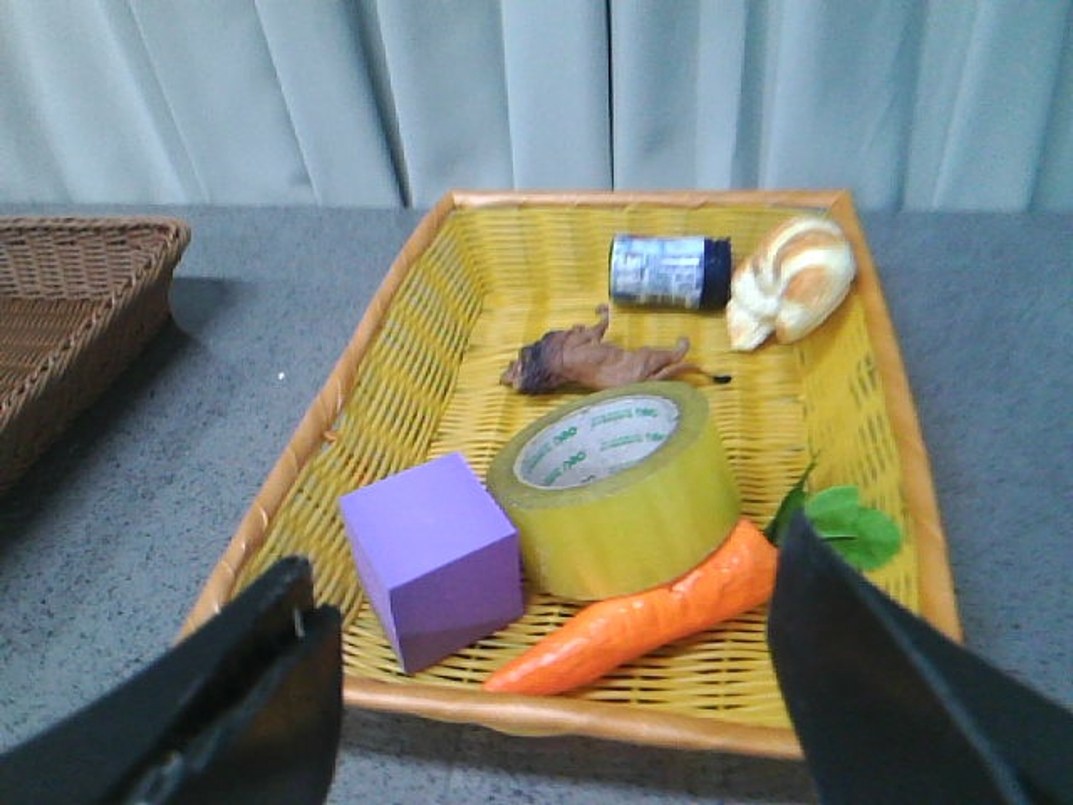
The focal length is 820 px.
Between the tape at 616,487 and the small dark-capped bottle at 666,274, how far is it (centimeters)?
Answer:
approximately 25.5 centimeters
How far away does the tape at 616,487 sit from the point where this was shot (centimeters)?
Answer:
approximately 33.5 centimeters
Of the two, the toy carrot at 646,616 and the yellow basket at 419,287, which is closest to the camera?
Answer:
the toy carrot
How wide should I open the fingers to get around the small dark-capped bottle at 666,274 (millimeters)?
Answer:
approximately 48 millimeters
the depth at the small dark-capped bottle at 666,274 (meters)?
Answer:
approximately 0.555 meters
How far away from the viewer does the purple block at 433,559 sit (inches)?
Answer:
approximately 12.7 inches
